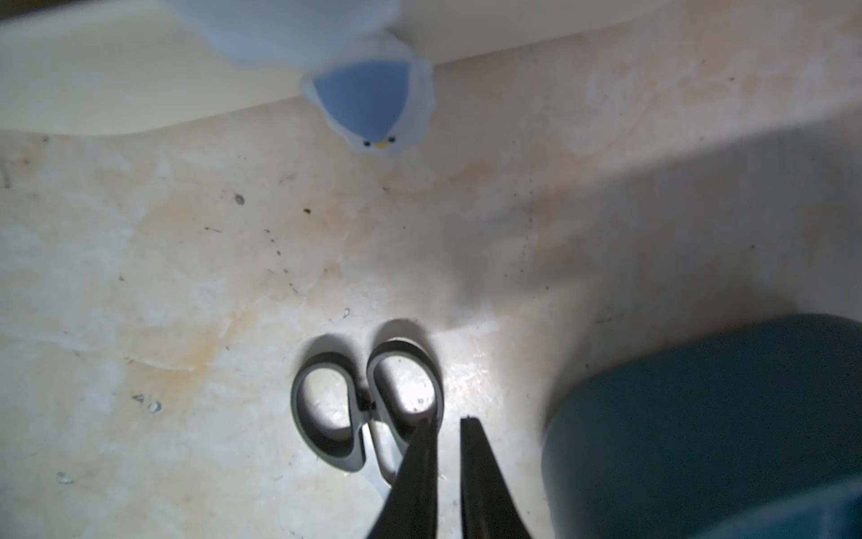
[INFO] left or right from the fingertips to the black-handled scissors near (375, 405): Left
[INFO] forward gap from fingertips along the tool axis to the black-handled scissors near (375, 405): 0.026 m
